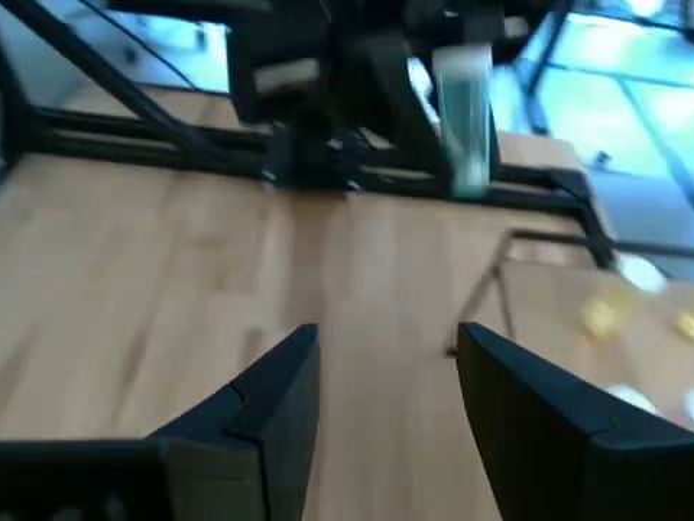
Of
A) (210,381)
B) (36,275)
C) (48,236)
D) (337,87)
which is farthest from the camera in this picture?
(48,236)

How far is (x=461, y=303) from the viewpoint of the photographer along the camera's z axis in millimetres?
514

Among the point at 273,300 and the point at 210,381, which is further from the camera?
the point at 273,300

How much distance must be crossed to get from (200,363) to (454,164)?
1.032 feet

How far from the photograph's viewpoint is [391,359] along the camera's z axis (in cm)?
46.0

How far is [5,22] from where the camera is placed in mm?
517

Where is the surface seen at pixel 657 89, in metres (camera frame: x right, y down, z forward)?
(1.833, -1.013, 2.716)

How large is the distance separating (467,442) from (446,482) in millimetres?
42

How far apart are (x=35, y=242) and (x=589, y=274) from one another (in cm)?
54.1

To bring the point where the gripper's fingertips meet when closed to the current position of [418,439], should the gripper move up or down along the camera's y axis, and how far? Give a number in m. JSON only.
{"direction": "down", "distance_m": 0.140}

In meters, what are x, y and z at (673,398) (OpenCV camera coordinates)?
(0.213, 0.090, 0.300)

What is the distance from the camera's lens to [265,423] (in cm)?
6.2

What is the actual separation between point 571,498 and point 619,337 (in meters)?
0.312

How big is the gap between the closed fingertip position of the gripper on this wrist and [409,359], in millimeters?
366

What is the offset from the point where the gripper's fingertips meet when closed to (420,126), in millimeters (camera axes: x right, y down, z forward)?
(23, -82, 112)

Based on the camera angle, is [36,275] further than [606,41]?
No

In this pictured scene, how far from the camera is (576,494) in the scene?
6.1 centimetres

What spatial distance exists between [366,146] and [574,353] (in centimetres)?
39.2

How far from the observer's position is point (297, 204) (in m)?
0.582

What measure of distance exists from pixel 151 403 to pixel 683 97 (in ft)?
10.807

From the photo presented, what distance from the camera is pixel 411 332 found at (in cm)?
48.4

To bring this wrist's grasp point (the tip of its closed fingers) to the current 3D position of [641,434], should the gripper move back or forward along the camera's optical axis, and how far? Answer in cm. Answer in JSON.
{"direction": "back", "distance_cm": 5.1}

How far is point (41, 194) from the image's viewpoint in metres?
0.544

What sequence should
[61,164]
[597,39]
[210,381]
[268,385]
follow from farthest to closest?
1. [597,39]
2. [61,164]
3. [210,381]
4. [268,385]

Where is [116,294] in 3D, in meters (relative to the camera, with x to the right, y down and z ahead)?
(-0.232, 0.034, 0.470)

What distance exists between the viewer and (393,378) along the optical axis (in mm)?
448

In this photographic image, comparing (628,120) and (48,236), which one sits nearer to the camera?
(48,236)
